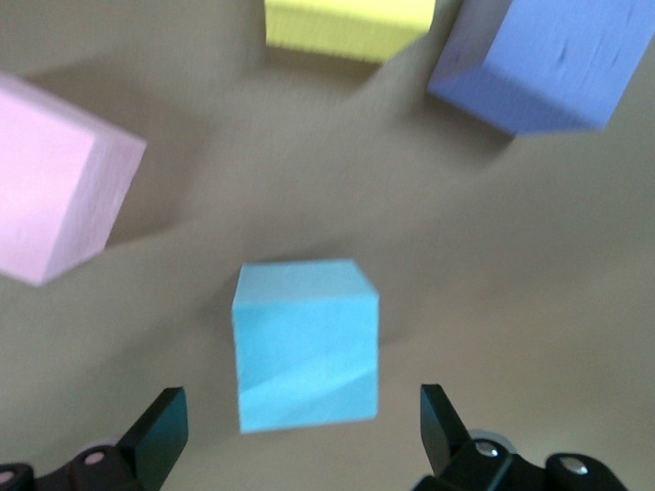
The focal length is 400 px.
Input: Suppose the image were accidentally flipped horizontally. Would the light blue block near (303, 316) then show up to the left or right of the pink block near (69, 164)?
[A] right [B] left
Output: B
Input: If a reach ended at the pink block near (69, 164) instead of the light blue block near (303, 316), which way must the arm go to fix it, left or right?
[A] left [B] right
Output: B
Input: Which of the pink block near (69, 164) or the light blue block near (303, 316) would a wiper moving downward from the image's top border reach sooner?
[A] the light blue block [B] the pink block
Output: B
